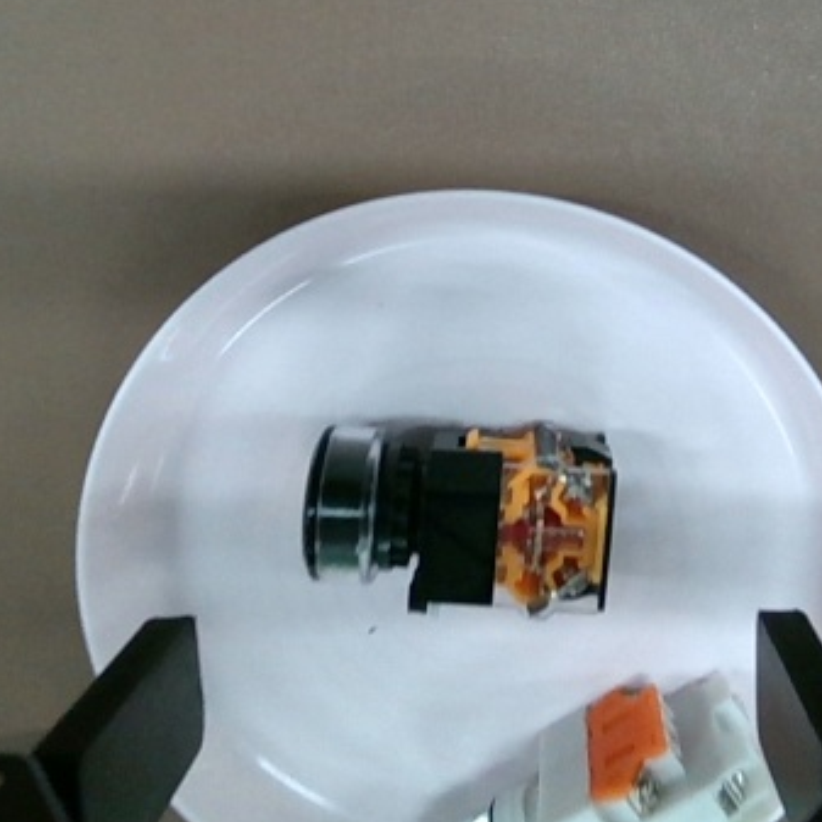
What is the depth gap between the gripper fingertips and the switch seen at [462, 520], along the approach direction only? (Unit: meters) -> Roughly 0.038 m ahead of the tips.
